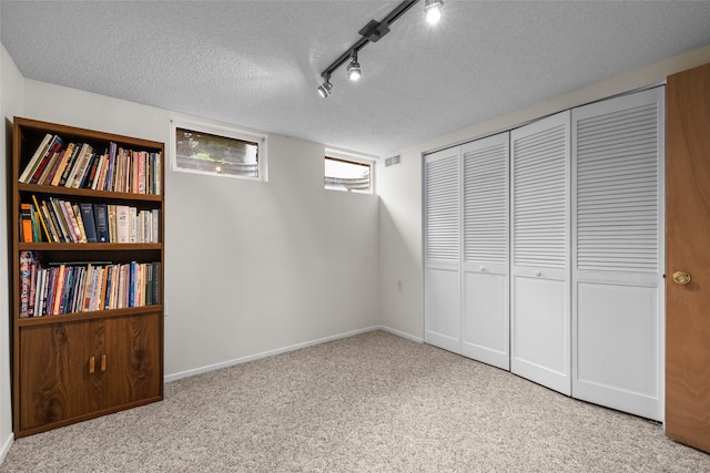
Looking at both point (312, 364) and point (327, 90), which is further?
point (312, 364)

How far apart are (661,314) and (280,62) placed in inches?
118

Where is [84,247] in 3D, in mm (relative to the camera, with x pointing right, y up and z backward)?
(-1826, -75, -2166)

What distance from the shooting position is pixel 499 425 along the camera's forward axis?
6.89ft

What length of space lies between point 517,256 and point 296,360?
2.37 m

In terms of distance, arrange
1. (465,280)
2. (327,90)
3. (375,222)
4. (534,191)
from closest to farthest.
(327,90)
(534,191)
(465,280)
(375,222)

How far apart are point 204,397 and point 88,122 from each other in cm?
231

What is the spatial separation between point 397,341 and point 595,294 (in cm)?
211

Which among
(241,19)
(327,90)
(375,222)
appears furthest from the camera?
(375,222)

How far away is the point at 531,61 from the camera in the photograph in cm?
208

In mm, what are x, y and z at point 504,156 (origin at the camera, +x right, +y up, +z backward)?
(1412, 756, -3033)

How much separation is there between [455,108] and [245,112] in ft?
6.10

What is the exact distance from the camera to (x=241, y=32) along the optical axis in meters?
1.77

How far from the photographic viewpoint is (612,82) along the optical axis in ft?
7.66

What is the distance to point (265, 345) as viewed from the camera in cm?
338

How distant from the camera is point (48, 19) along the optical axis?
1.65m

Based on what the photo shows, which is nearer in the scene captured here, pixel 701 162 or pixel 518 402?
pixel 701 162

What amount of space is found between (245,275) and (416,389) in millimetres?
1929

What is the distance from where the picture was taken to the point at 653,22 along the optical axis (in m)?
1.72

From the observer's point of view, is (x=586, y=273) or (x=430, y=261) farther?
(x=430, y=261)

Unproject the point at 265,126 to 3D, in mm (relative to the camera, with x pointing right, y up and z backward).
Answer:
(-904, 1111, -3242)

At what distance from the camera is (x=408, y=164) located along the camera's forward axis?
13.1 feet

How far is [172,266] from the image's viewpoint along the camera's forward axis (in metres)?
2.83
